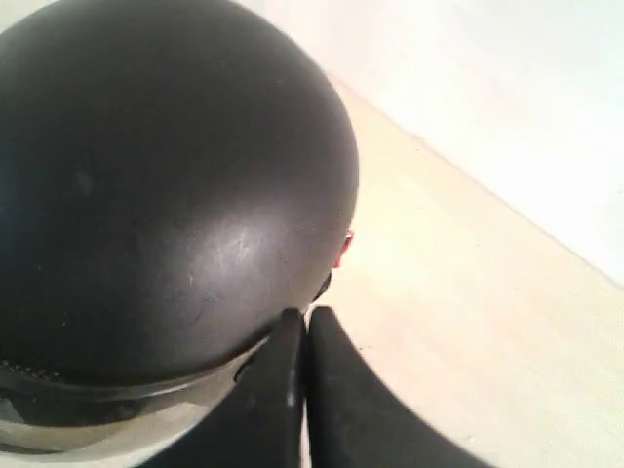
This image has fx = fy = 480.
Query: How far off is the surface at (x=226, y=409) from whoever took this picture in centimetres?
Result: 7.3 cm
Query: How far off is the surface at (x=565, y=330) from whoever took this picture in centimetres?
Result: 60.9 cm
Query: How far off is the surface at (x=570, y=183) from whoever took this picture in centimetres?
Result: 58.8 cm
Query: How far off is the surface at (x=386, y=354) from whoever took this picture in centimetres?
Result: 55.8 cm
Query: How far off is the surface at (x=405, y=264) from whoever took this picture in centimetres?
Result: 61.6 cm
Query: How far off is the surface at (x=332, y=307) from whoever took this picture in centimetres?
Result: 57.3 cm
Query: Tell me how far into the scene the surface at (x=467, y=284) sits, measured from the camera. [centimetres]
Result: 61.8 cm
